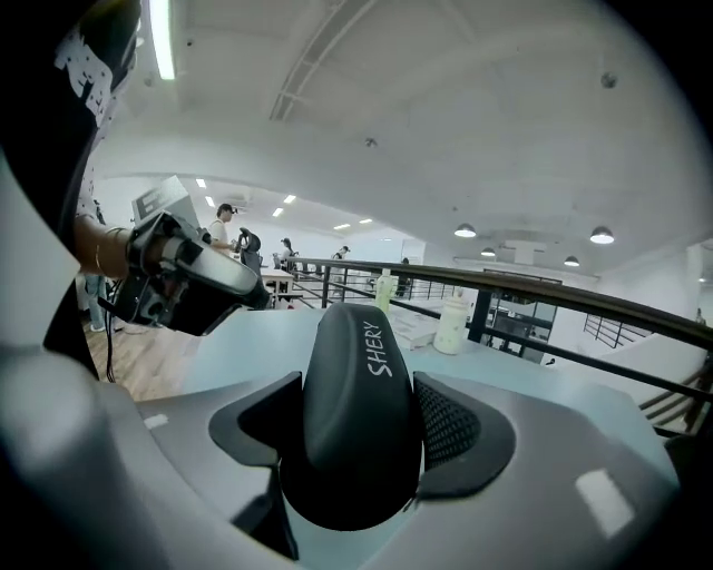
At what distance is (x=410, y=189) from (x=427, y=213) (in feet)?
3.352

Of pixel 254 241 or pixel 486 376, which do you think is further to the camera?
pixel 254 241

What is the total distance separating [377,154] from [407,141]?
2.473 feet

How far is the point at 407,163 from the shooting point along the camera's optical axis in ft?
10.657

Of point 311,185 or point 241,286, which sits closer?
point 241,286

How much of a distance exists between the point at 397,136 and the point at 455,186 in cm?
207.9

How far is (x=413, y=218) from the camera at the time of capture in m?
4.545

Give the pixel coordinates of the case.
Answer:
(357, 411)

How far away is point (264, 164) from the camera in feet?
7.753

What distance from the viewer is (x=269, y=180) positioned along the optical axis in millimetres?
2530

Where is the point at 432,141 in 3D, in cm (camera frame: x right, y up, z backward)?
(147.5, 286.7, -246.4)

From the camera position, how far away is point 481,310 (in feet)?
2.120

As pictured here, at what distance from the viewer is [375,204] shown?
3815mm

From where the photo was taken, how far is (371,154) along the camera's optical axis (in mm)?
3175

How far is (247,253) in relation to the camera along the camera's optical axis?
1.099 metres

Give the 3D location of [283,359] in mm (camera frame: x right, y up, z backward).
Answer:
(-167, -159, -354)

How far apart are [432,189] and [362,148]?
7.189 feet

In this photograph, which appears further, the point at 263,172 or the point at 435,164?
the point at 435,164
